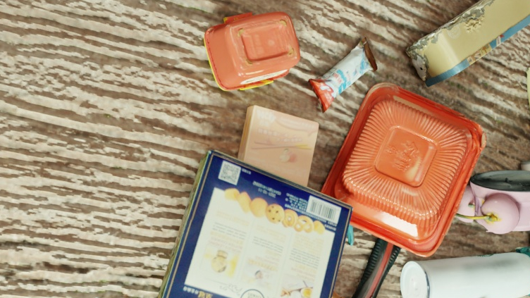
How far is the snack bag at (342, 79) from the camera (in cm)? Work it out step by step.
Edge pixels: (316, 96), (371, 51)
Actual span ≈ 8.8 cm
Span in pixels = √((371 − 316)² + (96 − 51)²) = 71 px
Focal length ≈ 650 px
Distance from the camera = focal length × actual span / span in pixels = 650 × 8.8 / 71 = 80.6 cm
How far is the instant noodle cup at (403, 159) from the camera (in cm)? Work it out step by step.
Edge pixels: (435, 102), (372, 235)
Actual span ≈ 17.8 cm
Span in pixels = √((435 − 372)² + (235 − 102)²) = 147 px
Distance from the camera = focal length × actual span / span in pixels = 650 × 17.8 / 147 = 78.7 cm
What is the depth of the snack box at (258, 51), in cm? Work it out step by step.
Edge pixels: (206, 50), (300, 50)
Actual span ≈ 10.4 cm
Span in pixels = 300 − 206 = 94 px
Distance from the camera = focal length × actual span / span in pixels = 650 × 10.4 / 94 = 71.9 cm
